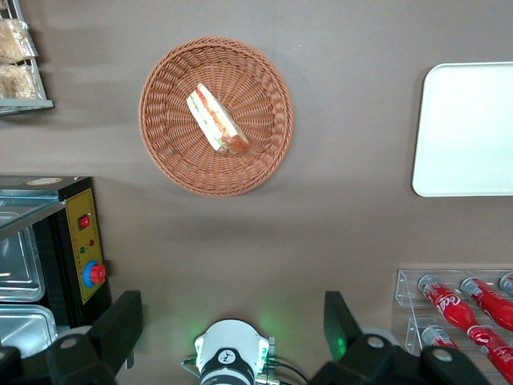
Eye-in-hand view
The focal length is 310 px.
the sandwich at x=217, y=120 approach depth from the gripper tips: 15.7 in
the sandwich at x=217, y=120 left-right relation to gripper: left
